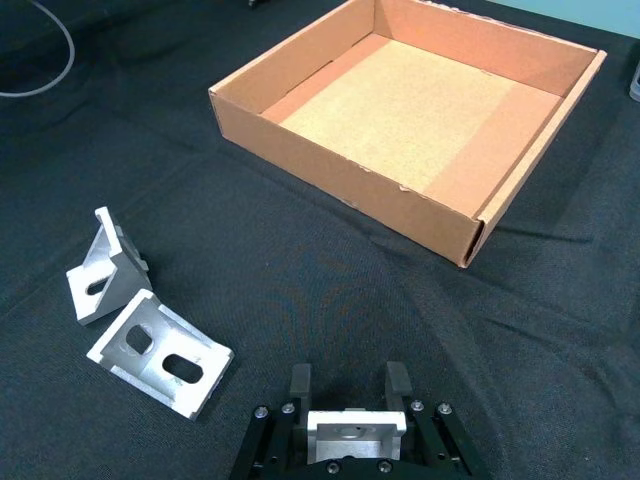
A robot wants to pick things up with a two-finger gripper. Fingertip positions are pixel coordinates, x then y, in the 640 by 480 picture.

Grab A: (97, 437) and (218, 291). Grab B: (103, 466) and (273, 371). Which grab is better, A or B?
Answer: A

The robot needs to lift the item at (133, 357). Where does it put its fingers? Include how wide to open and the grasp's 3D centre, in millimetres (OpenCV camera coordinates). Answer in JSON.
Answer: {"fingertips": [[125, 411], [197, 309]], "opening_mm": 54, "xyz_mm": [-73, 54, 184]}

